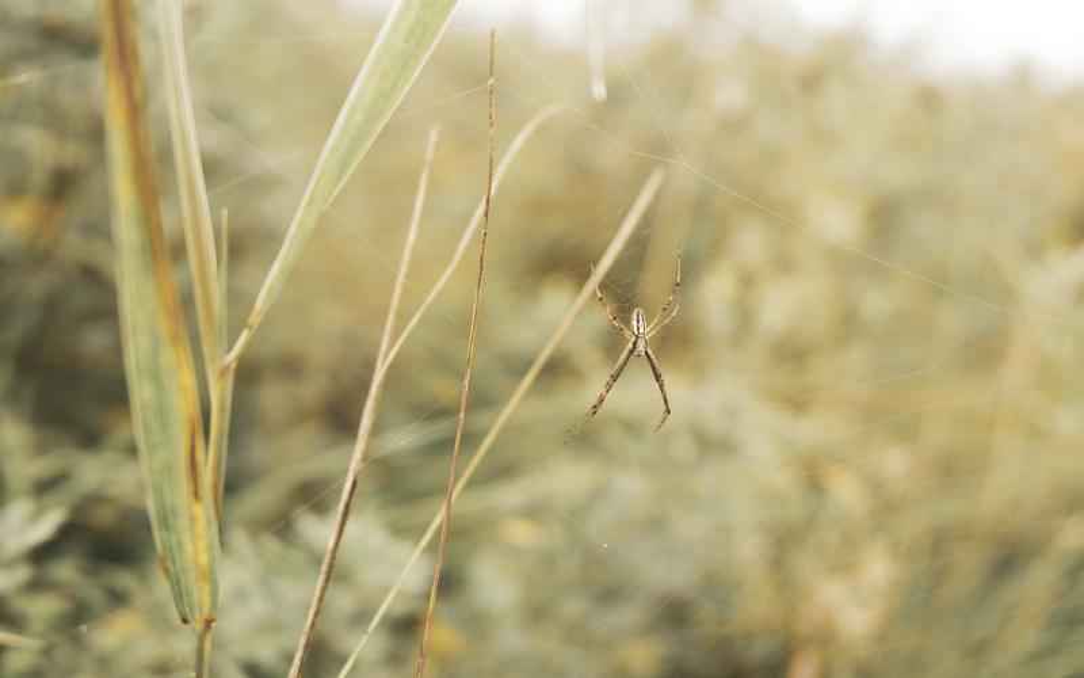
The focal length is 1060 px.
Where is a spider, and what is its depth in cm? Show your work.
Pixel: (641, 343)
Endpoints: (592, 416), (678, 255)
Apparent span = sqrt((678 - 592)**2 + (416 - 255)**2) = 183 px
Physical span ~ 4.0 cm
Distance = focal length * physical span / apparent span = 1060 * 4.0 / 183 = 23.2 cm
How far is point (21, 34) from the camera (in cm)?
33.5
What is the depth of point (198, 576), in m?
0.151
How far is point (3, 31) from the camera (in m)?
0.332
